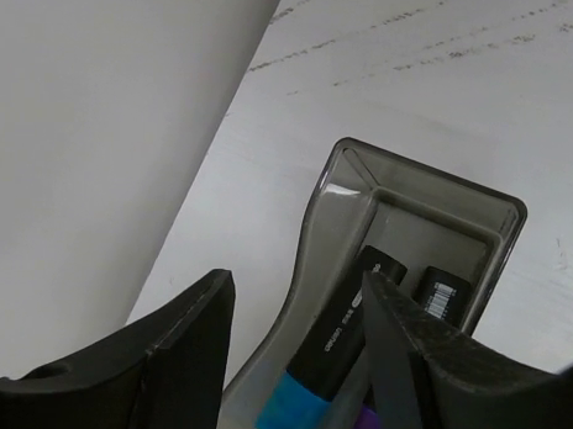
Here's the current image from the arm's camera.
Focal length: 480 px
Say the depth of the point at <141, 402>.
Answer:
I'd estimate 74 mm.
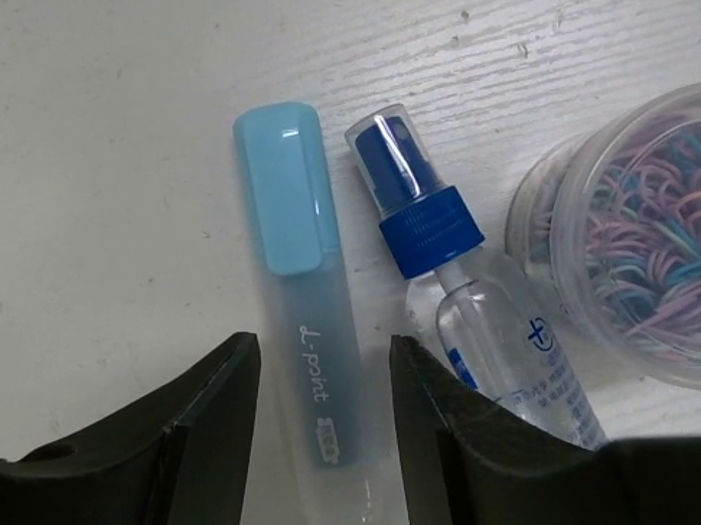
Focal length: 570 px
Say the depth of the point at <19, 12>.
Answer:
I'd estimate 162 mm.
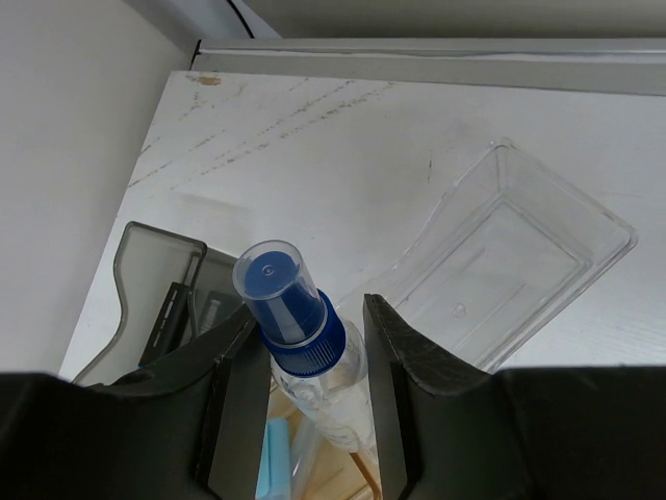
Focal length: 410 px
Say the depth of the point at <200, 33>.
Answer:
I'd estimate 449 mm.
